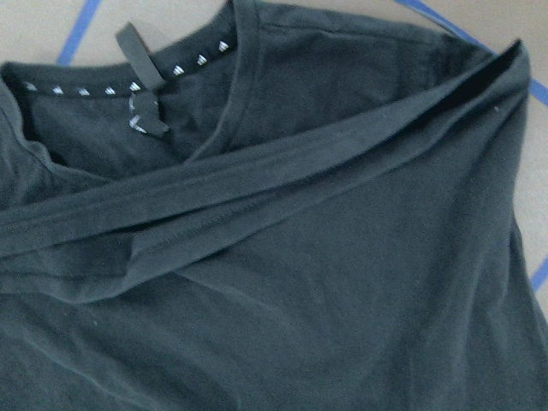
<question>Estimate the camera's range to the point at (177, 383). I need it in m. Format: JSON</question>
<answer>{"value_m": 0.325}</answer>
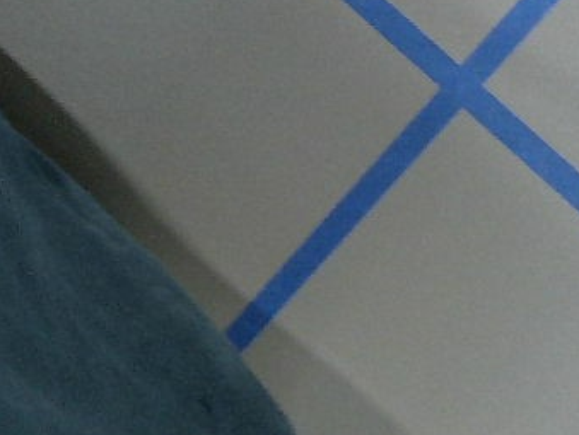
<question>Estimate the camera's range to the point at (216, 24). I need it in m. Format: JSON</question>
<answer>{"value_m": 0.273}</answer>
